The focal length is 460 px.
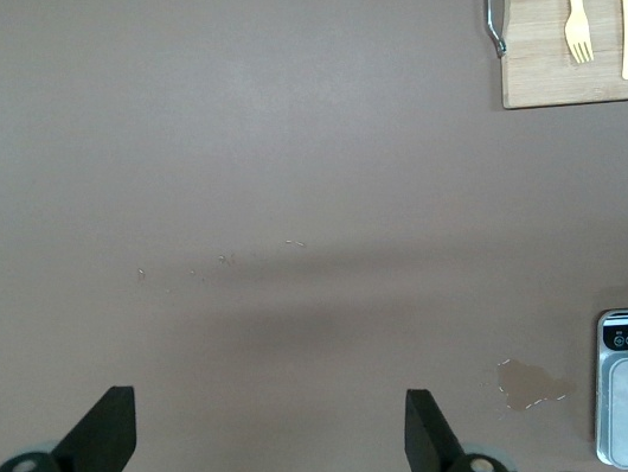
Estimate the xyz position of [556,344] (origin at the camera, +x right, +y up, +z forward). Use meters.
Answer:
(0.309, -0.138, 0.594)

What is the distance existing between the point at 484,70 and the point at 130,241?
47.1 centimetres

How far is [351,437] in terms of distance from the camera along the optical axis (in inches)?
24.01

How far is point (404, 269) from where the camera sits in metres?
0.575

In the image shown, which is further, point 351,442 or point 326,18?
point 351,442

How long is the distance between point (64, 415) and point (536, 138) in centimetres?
69.4

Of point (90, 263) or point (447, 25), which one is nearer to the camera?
point (447, 25)

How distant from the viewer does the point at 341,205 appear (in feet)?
1.837

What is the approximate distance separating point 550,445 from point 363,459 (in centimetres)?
24.8

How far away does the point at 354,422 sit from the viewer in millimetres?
607

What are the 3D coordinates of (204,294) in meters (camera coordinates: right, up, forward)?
(-0.138, -0.073, 0.575)

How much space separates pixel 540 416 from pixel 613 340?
134mm

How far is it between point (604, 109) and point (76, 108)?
0.629 metres

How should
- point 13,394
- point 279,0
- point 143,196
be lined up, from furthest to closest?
1. point 13,394
2. point 143,196
3. point 279,0

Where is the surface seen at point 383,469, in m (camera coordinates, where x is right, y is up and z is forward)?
(0.092, -0.310, 0.618)

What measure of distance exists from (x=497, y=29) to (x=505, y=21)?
0.011 metres

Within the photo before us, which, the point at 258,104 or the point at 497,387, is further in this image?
the point at 497,387

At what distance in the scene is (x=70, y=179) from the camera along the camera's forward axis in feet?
1.795

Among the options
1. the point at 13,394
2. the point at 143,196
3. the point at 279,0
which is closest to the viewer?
the point at 279,0

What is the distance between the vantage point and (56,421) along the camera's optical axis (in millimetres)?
598

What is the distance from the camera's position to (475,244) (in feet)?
1.875

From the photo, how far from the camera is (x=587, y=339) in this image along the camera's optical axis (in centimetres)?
59.4

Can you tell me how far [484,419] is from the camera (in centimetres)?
60.9
